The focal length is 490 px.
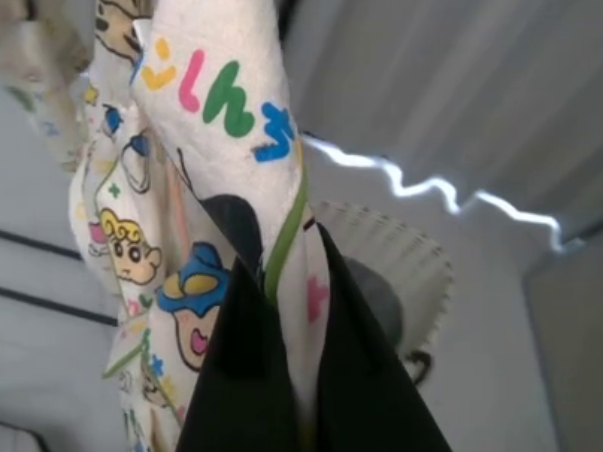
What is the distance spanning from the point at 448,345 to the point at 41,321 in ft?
3.410

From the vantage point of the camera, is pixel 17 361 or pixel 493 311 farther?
pixel 493 311

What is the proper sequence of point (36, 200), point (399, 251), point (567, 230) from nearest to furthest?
point (399, 251), point (36, 200), point (567, 230)

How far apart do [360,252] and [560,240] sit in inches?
36.07

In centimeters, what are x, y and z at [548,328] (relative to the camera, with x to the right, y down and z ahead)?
(69.2, 29.4, 144.7)

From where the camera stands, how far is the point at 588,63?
1228mm

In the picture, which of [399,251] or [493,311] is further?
[493,311]

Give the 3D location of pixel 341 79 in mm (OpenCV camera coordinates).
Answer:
(102, -399, 1353)

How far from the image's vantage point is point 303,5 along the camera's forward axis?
115.9cm

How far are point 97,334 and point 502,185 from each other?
1.255m

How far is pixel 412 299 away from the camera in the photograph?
0.954 m

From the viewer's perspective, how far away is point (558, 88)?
128.7 centimetres

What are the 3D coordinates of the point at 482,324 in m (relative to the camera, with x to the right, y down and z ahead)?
(0.500, 0.277, 1.411)

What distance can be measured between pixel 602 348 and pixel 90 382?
4.093 ft

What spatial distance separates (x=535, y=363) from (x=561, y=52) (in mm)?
812

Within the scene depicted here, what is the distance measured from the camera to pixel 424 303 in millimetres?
909

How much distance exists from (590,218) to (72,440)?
1.510 m

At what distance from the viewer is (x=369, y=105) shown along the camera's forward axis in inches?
56.19

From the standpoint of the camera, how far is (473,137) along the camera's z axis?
144.9 cm

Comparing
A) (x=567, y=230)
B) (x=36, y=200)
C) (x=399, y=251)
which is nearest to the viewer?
(x=399, y=251)

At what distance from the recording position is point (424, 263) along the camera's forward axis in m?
0.946

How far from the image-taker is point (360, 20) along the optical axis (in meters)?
1.197

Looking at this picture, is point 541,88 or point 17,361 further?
point 541,88
